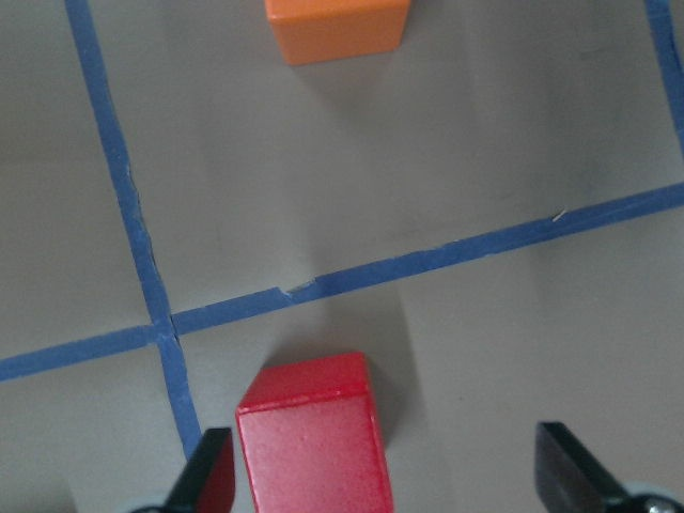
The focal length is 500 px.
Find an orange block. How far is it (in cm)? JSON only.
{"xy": [336, 27], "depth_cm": 17.9}
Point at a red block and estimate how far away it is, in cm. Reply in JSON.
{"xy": [309, 434], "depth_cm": 17.2}
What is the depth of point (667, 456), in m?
0.222
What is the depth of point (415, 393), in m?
0.221
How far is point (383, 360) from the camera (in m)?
0.221
